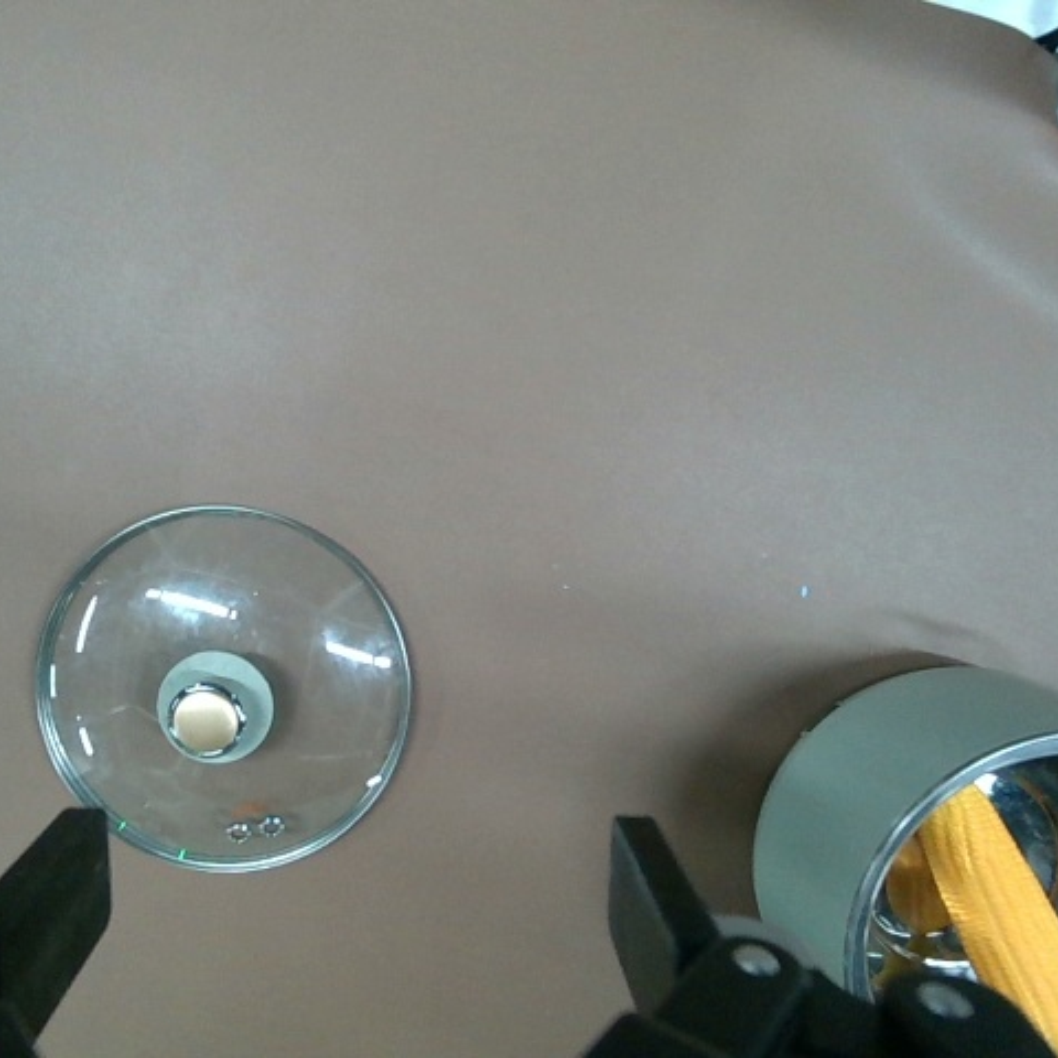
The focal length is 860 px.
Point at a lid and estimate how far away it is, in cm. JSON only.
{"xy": [329, 660], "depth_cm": 55.2}
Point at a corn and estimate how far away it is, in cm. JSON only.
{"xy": [992, 904], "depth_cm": 49.8}
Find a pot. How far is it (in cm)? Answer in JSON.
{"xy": [838, 803], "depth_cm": 47.8}
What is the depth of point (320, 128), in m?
0.518
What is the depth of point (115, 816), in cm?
56.1
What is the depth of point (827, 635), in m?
0.555
